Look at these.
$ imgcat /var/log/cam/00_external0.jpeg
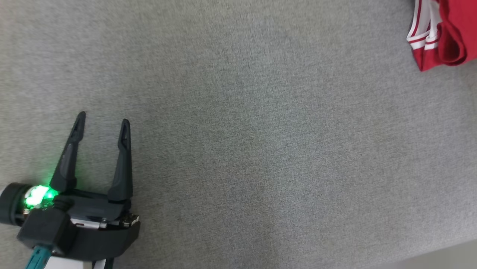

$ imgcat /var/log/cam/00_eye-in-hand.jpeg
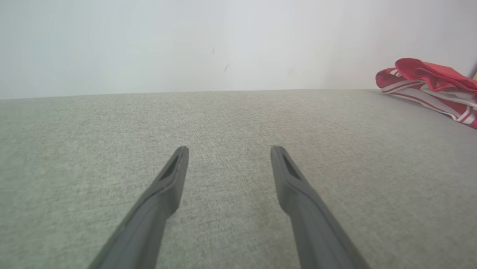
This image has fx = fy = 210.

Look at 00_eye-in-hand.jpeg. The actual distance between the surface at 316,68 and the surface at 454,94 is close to 31.7cm.
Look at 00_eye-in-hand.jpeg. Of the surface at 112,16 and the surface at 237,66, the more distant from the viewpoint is the surface at 237,66.
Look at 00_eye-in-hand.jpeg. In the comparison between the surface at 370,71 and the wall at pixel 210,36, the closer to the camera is the wall at pixel 210,36.
